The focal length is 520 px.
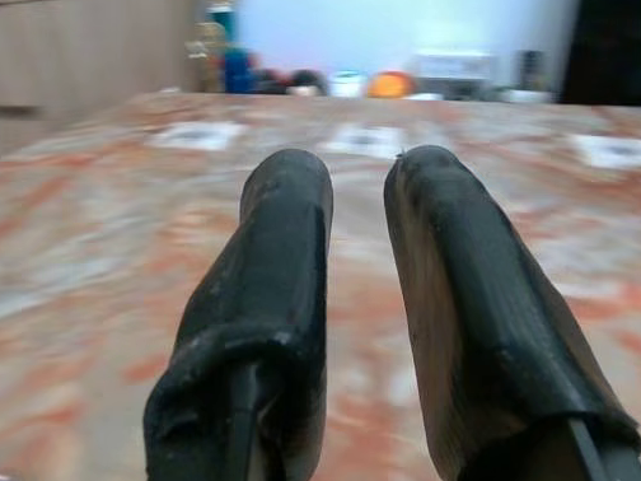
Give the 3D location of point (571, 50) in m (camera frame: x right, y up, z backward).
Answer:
(0.510, 0.387, -1.016)

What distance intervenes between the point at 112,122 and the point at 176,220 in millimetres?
403

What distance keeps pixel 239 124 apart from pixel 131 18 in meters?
0.478

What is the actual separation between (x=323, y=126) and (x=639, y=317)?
0.508 m

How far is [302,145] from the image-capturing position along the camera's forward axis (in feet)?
2.129

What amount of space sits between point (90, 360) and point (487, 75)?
44.28 inches

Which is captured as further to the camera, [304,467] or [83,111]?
[83,111]

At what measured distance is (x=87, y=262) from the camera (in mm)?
407

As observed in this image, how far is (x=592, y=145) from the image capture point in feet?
2.052

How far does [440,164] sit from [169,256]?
35.2cm

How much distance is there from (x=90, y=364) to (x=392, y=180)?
0.267 meters

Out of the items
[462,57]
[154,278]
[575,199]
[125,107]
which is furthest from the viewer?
[462,57]

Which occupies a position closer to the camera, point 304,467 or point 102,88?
point 304,467

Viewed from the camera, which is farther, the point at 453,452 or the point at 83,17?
the point at 83,17

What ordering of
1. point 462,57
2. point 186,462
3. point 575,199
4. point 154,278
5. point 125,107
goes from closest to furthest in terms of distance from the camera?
1. point 186,462
2. point 154,278
3. point 575,199
4. point 125,107
5. point 462,57

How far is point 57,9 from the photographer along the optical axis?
0.882 metres

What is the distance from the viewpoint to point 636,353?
0.955ft

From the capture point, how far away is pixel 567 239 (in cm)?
41.0

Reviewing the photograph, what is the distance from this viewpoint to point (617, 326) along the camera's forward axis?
0.312m

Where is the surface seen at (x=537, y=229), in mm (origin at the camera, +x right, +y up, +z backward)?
(184, 9, -427)

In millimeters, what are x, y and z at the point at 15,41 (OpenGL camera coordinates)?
(-479, 313, -829)

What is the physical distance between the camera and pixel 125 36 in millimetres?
1039

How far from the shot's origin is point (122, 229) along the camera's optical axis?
0.454 m
